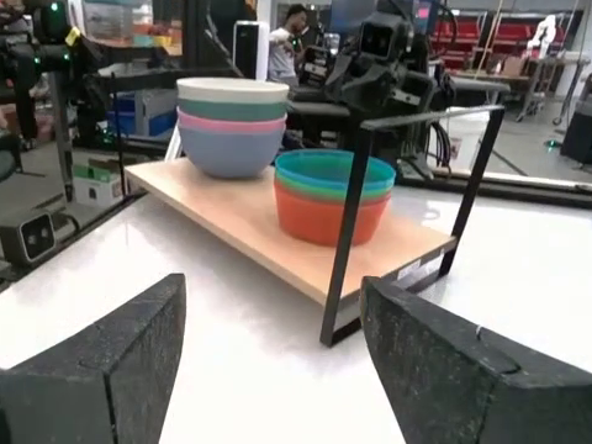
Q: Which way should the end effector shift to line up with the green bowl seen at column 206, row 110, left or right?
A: left
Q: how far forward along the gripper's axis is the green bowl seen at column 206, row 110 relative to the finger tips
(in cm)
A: 41.1
